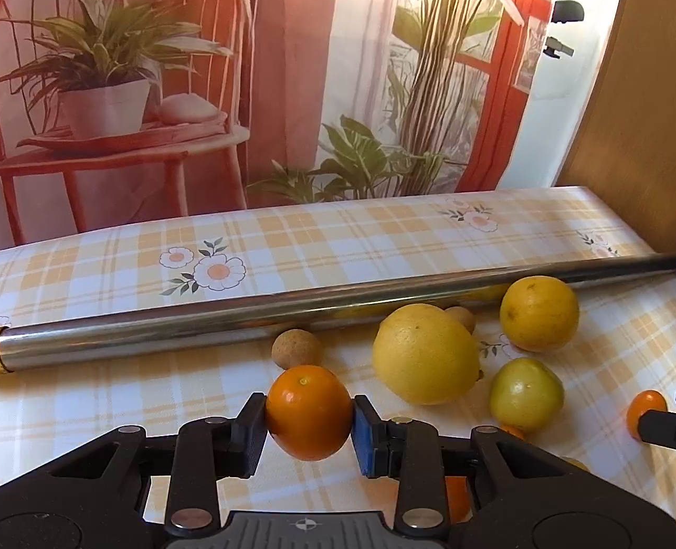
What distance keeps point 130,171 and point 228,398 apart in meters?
0.49

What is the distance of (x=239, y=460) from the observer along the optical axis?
0.311 ft

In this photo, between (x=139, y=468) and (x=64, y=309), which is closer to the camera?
(x=139, y=468)

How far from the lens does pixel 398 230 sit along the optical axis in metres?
0.36

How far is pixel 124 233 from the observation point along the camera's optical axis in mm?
310

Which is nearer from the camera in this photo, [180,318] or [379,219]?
[180,318]

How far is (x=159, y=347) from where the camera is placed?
0.697 feet

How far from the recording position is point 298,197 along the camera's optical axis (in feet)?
2.25

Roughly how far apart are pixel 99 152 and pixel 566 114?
3.858ft

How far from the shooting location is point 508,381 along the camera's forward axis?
205mm

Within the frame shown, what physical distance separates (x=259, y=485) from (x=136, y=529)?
0.464 ft

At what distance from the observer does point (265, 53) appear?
19.67 inches

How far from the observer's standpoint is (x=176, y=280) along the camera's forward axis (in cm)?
27.1

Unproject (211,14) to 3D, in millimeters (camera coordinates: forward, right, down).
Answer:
(432, -161, -361)

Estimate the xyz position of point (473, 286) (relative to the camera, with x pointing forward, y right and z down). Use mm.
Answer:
(271, 98, 7)

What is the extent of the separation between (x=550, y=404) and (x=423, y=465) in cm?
15.8

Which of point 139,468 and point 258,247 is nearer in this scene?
point 139,468

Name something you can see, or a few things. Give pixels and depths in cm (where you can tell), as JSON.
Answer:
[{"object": "small orange citrus", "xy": [309, 412], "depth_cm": 12.5}, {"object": "wooden panel", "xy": [655, 112]}, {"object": "green round fruit", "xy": [527, 393], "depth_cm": 19.5}, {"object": "large lemon", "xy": [424, 354], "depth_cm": 19.6}, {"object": "long steel pole", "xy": [262, 312], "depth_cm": 22.7}]
